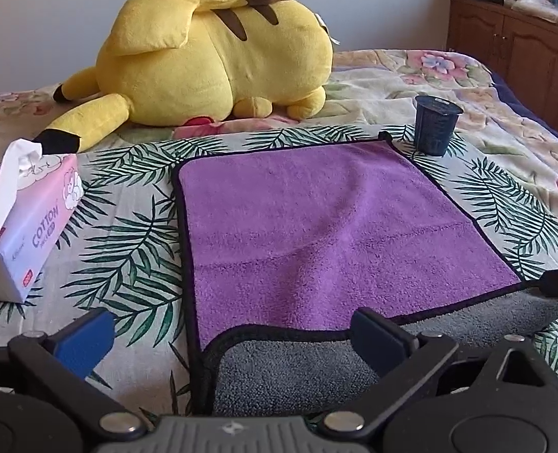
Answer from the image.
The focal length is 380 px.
The estimated depth of point (492, 67) from the camera is 52.3 in.
Between point (121, 168) and point (152, 139), the one that lies farther from the camera is point (152, 139).
Point (121, 168) and point (25, 25) sit about 49.9 in from each other.
